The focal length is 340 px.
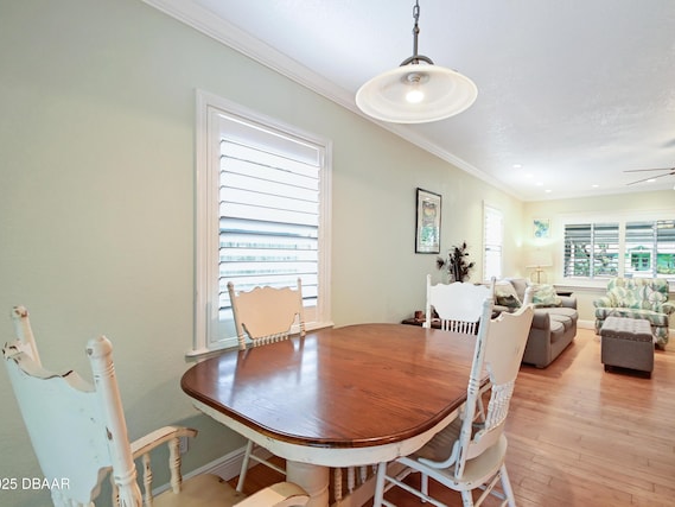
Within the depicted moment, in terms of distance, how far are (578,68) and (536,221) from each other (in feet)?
17.2

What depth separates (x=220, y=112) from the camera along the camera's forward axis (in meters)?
1.96

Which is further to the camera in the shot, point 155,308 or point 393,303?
point 393,303

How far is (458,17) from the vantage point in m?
1.77

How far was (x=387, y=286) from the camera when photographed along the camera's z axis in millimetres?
3237

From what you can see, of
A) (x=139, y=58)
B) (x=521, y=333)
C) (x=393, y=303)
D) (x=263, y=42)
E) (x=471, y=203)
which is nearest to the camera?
(x=521, y=333)

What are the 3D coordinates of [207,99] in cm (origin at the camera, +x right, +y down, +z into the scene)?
(-72, -85, 190)

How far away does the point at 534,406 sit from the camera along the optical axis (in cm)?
286

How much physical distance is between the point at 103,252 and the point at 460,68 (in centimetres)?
238

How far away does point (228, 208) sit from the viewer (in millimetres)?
2000

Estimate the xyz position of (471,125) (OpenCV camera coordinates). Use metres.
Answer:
(1.32, -1.25, 3.23)

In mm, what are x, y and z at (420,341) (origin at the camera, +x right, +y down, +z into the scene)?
(473, 496, 1877)

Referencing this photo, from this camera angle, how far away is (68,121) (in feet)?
4.86

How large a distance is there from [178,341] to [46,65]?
1330mm

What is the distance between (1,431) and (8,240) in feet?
2.38

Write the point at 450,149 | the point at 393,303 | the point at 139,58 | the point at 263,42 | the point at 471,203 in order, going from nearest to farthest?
the point at 139,58 < the point at 263,42 < the point at 393,303 < the point at 450,149 < the point at 471,203

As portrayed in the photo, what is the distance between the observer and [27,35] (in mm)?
1395

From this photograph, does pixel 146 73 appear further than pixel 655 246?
No

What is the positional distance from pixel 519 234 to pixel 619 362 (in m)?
3.51

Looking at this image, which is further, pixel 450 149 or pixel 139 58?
pixel 450 149

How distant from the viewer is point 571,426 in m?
2.50

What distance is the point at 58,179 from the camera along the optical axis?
4.79 feet

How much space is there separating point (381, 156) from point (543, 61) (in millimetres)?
1428
